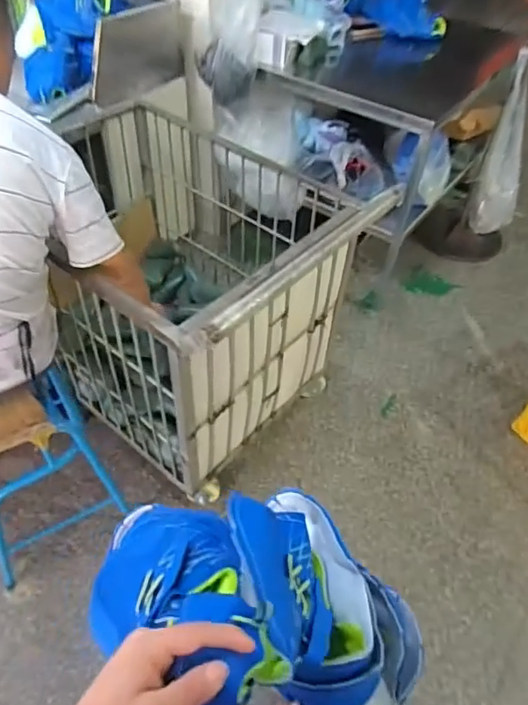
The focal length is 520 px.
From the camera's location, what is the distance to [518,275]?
230.3cm

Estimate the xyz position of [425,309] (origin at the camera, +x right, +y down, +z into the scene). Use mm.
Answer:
(660, -178, 2125)

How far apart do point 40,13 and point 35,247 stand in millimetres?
1228

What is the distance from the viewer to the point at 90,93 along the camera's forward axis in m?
1.527

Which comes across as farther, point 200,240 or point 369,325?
point 369,325

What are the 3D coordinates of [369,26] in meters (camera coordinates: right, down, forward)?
(0.414, -1.281, 2.042)

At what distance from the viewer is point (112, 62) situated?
203.6cm

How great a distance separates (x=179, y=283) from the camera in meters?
1.805

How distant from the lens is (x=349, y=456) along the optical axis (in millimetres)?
1640

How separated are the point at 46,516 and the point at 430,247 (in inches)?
74.99

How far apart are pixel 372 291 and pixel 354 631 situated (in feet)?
5.882

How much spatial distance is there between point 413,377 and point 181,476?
961 millimetres

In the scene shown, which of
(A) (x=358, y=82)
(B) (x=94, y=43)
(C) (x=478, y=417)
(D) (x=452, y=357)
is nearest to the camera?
(B) (x=94, y=43)

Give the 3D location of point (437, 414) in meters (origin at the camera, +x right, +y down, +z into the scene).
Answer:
(0.591, 0.213, 1.772)

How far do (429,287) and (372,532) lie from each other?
114.7 centimetres

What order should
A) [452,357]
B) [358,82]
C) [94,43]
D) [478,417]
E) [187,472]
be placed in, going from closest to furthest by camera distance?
[187,472] → [94,43] → [478,417] → [452,357] → [358,82]

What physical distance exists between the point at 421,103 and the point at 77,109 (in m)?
1.453

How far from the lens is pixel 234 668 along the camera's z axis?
0.350 metres

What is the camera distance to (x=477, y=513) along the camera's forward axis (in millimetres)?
1531

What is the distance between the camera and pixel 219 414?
1.192 m

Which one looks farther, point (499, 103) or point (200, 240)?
point (499, 103)

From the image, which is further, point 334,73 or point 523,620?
point 334,73

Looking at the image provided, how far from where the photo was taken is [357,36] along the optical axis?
2016mm
